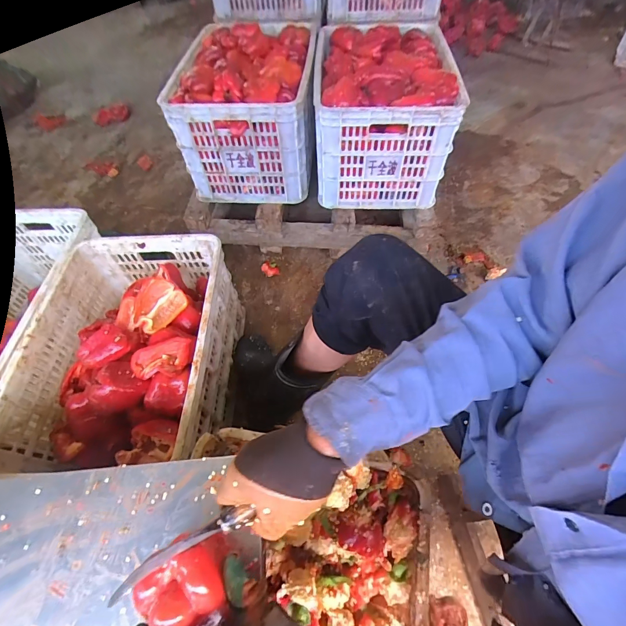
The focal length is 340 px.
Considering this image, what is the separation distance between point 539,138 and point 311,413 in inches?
66.53

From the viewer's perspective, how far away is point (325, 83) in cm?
103.0

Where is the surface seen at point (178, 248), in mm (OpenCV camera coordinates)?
(-317, -153, 804)

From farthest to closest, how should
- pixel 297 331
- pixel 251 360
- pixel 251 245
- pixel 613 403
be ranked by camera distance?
pixel 251 245 → pixel 297 331 → pixel 251 360 → pixel 613 403

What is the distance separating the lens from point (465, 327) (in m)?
0.325

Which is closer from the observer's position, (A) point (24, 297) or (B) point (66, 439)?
(B) point (66, 439)

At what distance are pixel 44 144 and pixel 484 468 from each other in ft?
6.880

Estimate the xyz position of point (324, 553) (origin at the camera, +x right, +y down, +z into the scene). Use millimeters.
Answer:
(16, 316, 447)

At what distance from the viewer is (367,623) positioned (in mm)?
432

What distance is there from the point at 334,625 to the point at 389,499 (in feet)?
0.519

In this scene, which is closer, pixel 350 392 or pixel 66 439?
pixel 350 392

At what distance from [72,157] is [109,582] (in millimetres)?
1677

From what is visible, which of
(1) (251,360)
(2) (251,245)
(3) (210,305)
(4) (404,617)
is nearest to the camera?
(4) (404,617)

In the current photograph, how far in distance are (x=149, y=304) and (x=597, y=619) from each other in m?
0.748

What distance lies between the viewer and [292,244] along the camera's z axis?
42.60 inches

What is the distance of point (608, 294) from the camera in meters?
0.240

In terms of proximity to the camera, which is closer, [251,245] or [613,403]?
[613,403]

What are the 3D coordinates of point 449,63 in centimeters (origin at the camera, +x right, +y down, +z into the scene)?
(36.0, -65.8, 89.8)

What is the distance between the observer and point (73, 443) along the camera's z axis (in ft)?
2.191

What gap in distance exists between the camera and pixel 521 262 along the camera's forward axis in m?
0.337

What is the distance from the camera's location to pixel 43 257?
99.8cm

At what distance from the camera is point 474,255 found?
1.095 m

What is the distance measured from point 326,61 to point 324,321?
31.74 inches
